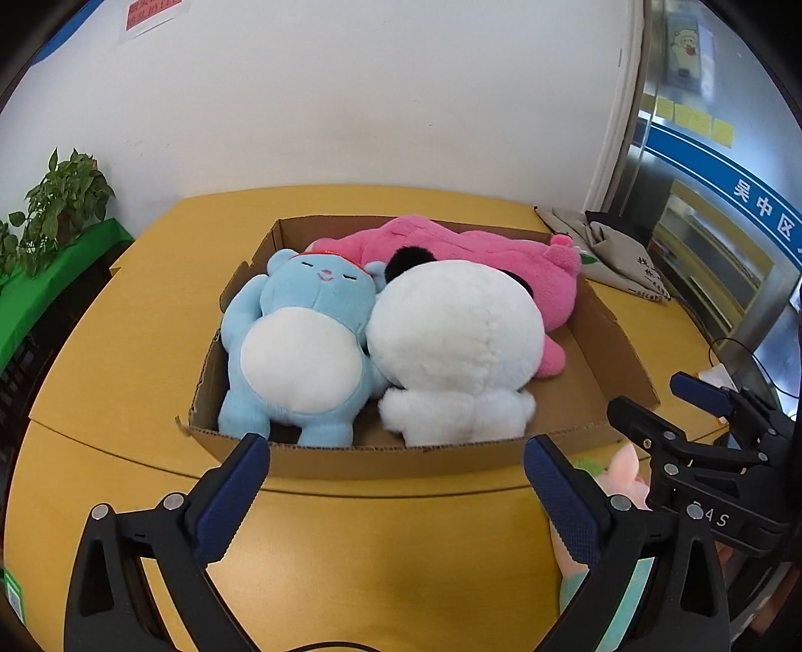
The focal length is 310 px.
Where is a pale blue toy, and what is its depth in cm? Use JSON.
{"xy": [293, 329], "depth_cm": 22.3}
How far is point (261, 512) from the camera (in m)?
0.221
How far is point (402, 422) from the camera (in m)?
0.241
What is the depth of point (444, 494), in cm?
25.2
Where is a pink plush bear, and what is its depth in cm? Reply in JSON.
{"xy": [550, 268], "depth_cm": 31.4}
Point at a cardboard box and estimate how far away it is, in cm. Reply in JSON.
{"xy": [602, 367], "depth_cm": 33.5}
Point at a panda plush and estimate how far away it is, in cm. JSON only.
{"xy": [455, 331], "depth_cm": 21.5}
